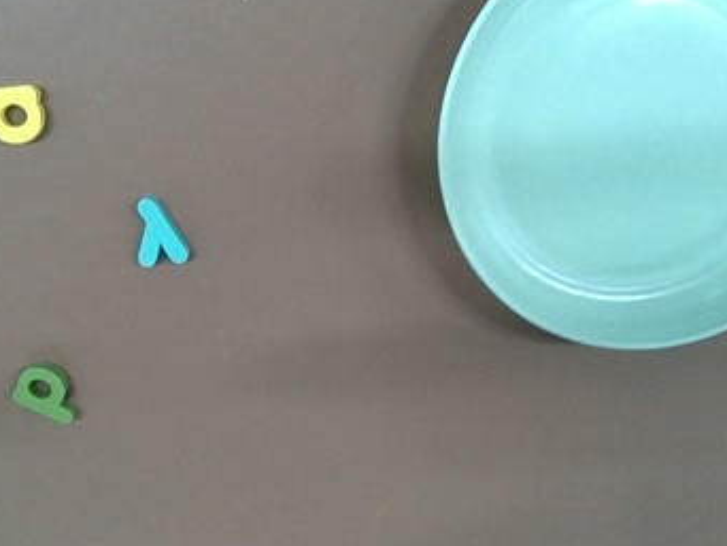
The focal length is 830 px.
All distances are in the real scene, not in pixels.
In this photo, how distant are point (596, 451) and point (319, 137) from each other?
222 mm

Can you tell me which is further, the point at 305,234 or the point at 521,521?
the point at 521,521

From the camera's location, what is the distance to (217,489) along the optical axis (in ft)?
1.416

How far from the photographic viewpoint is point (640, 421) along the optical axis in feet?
1.446

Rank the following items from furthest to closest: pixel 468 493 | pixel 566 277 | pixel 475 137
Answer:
1. pixel 468 493
2. pixel 566 277
3. pixel 475 137

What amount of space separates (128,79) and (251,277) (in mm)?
108

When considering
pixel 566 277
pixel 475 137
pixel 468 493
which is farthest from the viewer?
pixel 468 493

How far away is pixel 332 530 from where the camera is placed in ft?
1.459

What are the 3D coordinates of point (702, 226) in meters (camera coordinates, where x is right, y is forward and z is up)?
(0.161, 0.406, 0.022)

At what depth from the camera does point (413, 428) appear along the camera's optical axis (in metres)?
0.430

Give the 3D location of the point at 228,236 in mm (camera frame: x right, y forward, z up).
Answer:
(-65, 391, 17)

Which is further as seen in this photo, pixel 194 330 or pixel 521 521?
pixel 521 521

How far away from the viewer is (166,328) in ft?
1.318

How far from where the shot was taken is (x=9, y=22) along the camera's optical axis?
0.354m

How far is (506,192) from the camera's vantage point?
0.388 metres

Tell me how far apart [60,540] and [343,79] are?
0.941 ft

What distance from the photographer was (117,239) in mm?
386

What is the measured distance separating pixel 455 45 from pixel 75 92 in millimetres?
173

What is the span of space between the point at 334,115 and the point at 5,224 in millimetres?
164

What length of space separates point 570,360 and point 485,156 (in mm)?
119

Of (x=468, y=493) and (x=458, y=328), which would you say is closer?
(x=458, y=328)

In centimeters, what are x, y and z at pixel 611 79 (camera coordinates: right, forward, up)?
(11.0, 38.1, 8.7)

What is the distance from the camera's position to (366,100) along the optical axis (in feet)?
1.242
